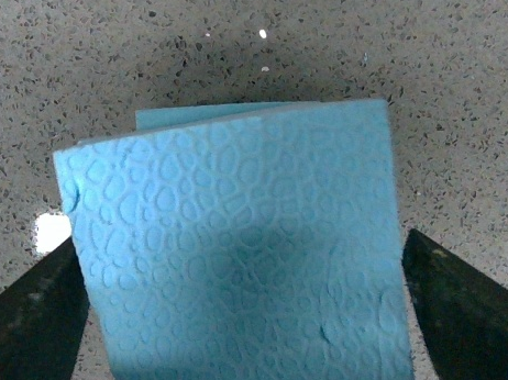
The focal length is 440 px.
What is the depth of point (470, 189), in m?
0.207
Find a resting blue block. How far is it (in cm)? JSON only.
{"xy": [239, 239], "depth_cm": 7.8}
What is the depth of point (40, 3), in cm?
18.6
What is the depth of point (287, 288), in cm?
8.0
